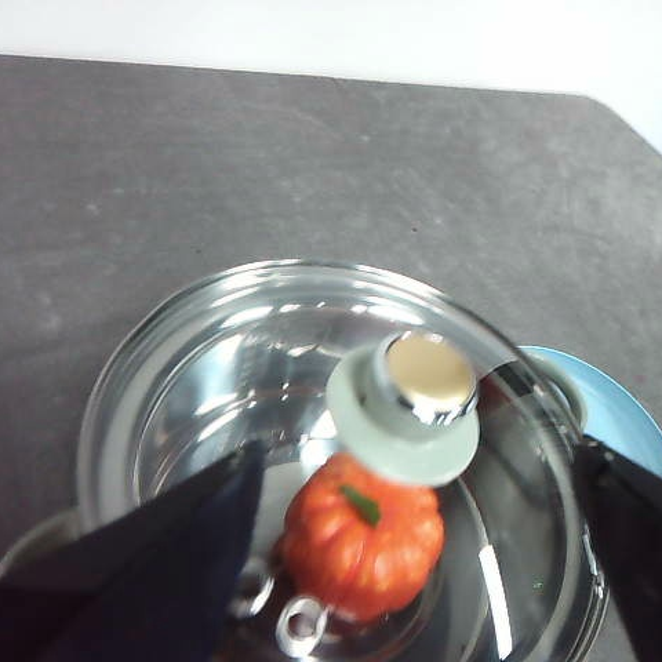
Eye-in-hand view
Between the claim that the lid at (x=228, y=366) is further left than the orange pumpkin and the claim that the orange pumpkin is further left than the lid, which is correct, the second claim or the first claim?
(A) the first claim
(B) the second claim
A
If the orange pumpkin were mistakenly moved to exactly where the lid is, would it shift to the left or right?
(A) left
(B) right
A
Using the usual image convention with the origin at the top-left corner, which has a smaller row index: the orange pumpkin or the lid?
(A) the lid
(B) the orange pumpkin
A
